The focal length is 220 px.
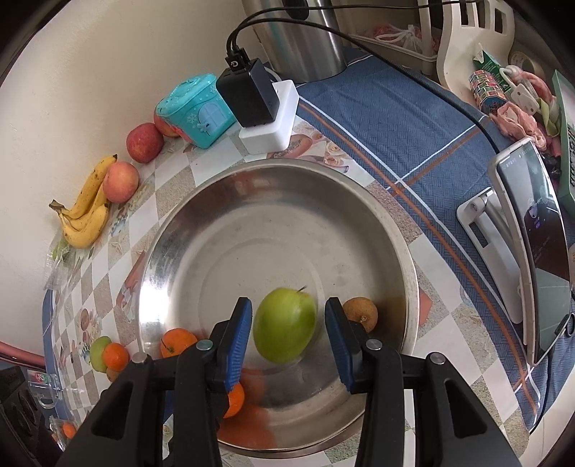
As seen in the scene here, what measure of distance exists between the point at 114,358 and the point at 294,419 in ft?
0.698

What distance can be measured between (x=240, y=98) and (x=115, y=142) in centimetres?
36.0

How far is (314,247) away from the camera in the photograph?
0.564 ft

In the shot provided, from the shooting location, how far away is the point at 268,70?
0.282 meters

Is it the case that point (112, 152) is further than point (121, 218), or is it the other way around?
point (112, 152)

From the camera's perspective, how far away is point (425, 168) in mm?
163

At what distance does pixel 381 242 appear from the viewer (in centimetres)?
13.2

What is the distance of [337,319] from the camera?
0.311 feet

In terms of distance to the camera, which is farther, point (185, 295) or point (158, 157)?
point (158, 157)

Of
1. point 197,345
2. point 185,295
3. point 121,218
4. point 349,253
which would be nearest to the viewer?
point 197,345

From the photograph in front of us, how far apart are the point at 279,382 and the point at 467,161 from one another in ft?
0.862

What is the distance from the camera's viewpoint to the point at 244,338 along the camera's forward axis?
9.6cm

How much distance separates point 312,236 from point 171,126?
0.811ft

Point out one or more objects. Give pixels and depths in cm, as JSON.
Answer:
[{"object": "green apple", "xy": [284, 325], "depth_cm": 11.6}, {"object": "small brown fruit", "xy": [362, 314], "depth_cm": 12.2}]

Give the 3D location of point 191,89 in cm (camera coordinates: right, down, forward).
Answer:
(-11.3, -18.8, 19.6)

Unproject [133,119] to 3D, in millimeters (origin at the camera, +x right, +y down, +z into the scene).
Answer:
(-310, -258, 310)

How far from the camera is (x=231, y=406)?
0.418 feet

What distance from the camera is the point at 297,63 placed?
24.0 centimetres
